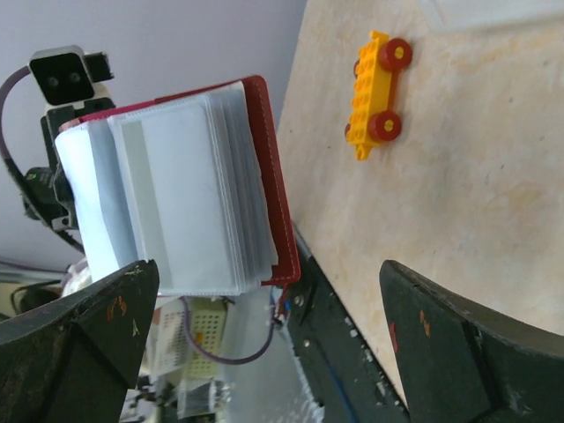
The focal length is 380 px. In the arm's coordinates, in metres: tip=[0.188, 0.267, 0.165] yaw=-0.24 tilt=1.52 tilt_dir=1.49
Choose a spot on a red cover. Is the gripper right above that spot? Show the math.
Red cover: pixel (287, 270)
Going straight down, the gripper lands at: (553, 305)
Offset right in the image ≈ -0.040 m
Offset up in the image ≈ 0.017 m
Image right, in the arm's axes = (cos(yaw), sin(yaw)) = (cos(-0.24), sin(-0.24)) = (0.971, -0.238)
Image up, in the arm's axes = (-sin(yaw), cos(yaw)) = (0.238, 0.971)
Move = offset right × image right + offset up × image up = -0.040 × (0.971, -0.238) + 0.017 × (0.238, 0.971) = (-0.035, 0.026) m
Goal = tip + move = (0.188, 0.267) + (-0.035, 0.026) = (0.153, 0.293) m
Length of the move = √((-0.035)² + 0.026²) = 0.044 m
Lined up (within 0.02 m)? 0.044 ≥ 0.02, so no
